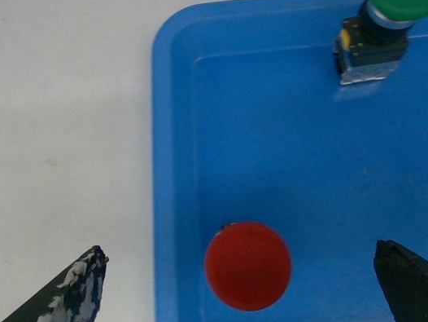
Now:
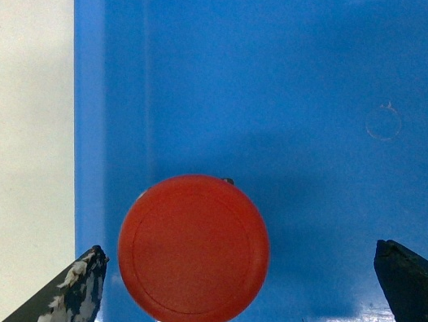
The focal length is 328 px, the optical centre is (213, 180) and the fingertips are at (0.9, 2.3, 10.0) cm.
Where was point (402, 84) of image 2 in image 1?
[372, 156]
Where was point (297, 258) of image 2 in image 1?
[305, 279]
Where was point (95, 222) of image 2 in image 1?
[167, 253]
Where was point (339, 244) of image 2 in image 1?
[335, 269]
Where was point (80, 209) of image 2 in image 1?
[158, 244]
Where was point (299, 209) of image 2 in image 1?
[306, 244]
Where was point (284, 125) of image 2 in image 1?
[293, 183]
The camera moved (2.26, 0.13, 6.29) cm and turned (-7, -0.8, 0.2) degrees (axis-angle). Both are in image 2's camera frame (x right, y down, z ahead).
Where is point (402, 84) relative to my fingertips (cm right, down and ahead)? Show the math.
Match in image 1: (372, 156)
Lens distortion: small
Corrected for the turn = (372, 156) rotated by (7, 0.8, -0.2) degrees = (380, 114)
Parallax in y = 114 - 84 = 30 px
Pixels from centre = 114 - 180 = -66 px
Depth = (focal length * move down - pixels from centre * move ahead) / parallax = (328 * 0.13 - (-66) * 6.29) / 30 = (42.64 - (-415.14)) / 30 = 457.78 / 30 = 15.3 cm
Right of the camera = (x - centre x) * depth / focal length = (402 - 213) * 15.3 / 328 = 8.8 cm
Down from the camera = (y - centre y) * depth / focal length = (84 - 180) * 15.3 / 328 = -4.5 cm
Offset = (right, down, depth) - fingertips = (8.8, -4.5, 15.3) - (0.9, 2.3, 10.0) = (7.9, -6.8, 5.3) cm
Between the fingers? no
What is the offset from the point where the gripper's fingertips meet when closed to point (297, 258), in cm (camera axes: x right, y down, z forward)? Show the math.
Match in image 1: (305, 279)
Lens distortion: small
Corrected for the turn = (305, 279) rotated by (7, 0.8, -0.2) degrees = (308, 237)
Parallax in y = 237 - 258 = -21 px
Pixels from centre = 237 - 180 = 57 px
Depth = (focal length * move down - pixels from centre * move ahead) / parallax = (328 * 0.13 - 57 * 6.29) / (-21) = (42.64 - 358.53) / (-21) = -315.89 / (-21) = 15.0 cm
Right of the camera = (x - centre x) * depth / focal length = (297 - 213) * 15.0 / 328 = 3.8 cm
Down from the camera = (y - centre y) * depth / focal length = (258 - 180) * 15.0 / 328 = 3.6 cm
Offset = (right, down, depth) - fingertips = (3.8, 3.6, 15.0) - (0.9, 2.3, 10.0) = (2.9, 1.3, 5.0) cm
Between the fingers? no
